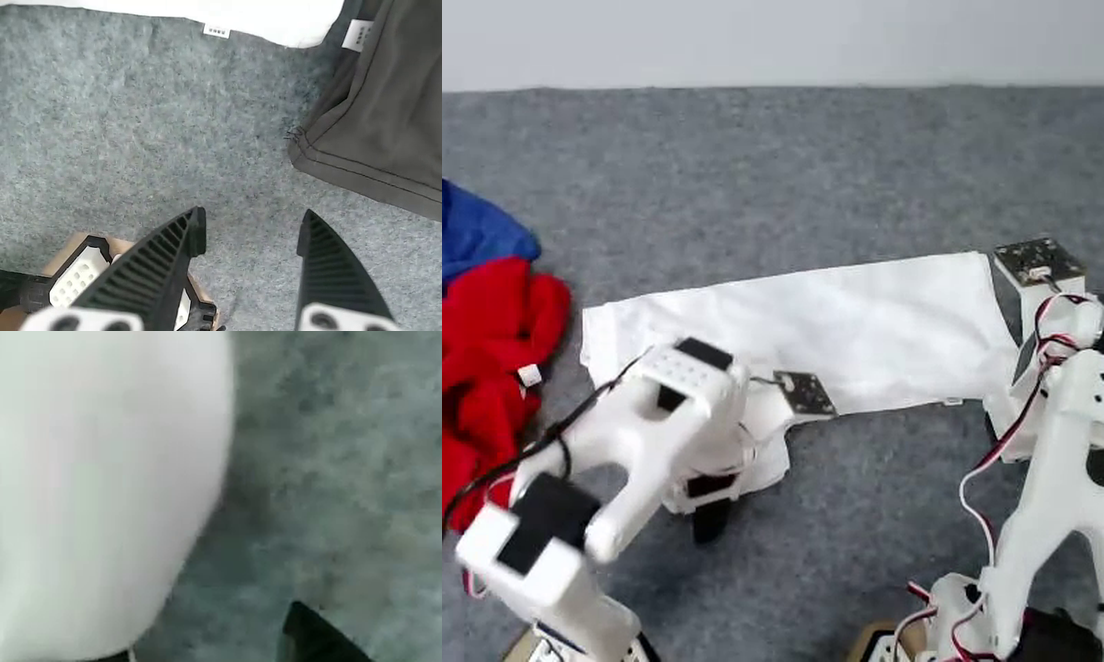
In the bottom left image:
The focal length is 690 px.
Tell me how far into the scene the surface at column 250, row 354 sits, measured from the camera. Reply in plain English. The depth of the surface at column 250, row 354 is 9.3 centimeters.
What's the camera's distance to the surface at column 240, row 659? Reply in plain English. The range from the camera to the surface at column 240, row 659 is 12.9 centimeters.
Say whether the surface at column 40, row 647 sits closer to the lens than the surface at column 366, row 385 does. No.
